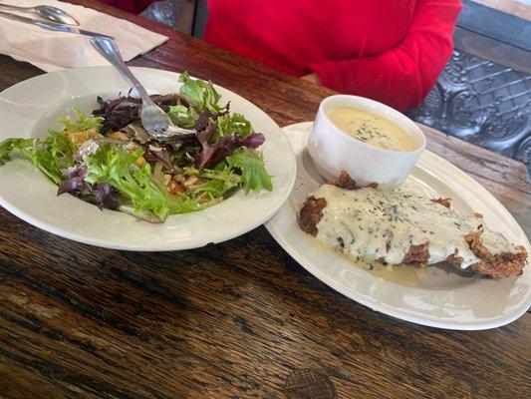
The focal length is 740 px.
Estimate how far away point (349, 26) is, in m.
0.983
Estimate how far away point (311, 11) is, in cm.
96.4
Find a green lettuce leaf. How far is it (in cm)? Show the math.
Position in the image: (136, 182)
Edges: (85, 156), (198, 209)
Size in pixels = √((198 − 85)² + (209 − 156)²) = 125 px
Physical size ≈ 9.9 cm
Depth = focal length × physical size ÷ size in pixels = 740 × 9.9 ÷ 125 = 58.6 cm
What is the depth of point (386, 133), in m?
0.745
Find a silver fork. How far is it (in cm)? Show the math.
Position in the image: (147, 106)
Edges: (97, 36), (171, 136)
Size in pixels = √((171 − 97)² + (136 − 36)²) = 124 px
Physical size ≈ 11.2 cm
Depth = focal length × physical size ÷ size in pixels = 740 × 11.2 ÷ 124 = 66.8 cm
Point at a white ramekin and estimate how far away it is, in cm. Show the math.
Position in the image: (359, 152)
Edges: (310, 134), (417, 159)
Size in pixels = √((417 − 310)² + (159 − 134)²) = 110 px
Physical size ≈ 10.2 cm
Depth = focal length × physical size ÷ size in pixels = 740 × 10.2 ÷ 110 = 68.6 cm
